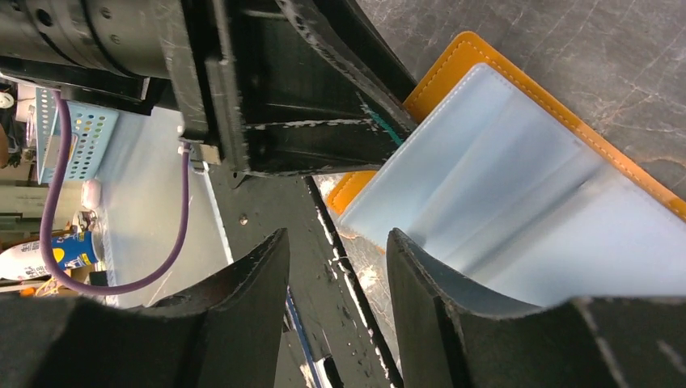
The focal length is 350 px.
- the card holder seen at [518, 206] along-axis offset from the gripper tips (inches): 0.3
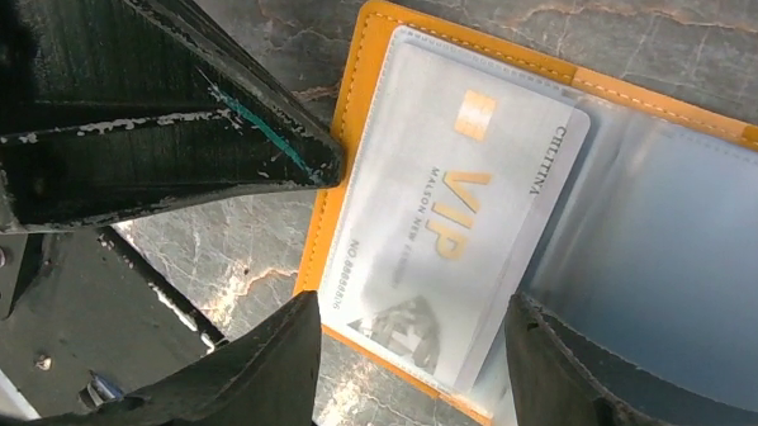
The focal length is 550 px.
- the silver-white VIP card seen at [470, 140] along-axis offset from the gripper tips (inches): 1.0
